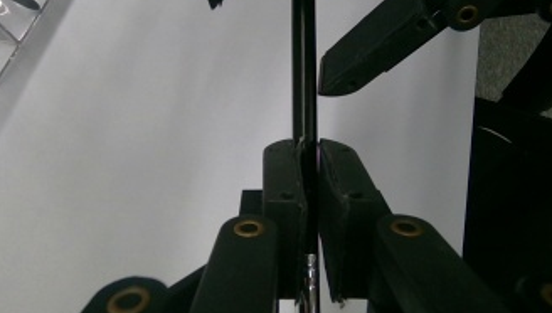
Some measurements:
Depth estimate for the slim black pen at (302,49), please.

around 0.091 metres

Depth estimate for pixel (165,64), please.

around 0.239 metres

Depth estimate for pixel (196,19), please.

around 0.251 metres

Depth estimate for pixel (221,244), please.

around 0.067 metres

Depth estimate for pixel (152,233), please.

around 0.205 metres

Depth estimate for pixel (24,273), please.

around 0.195 metres

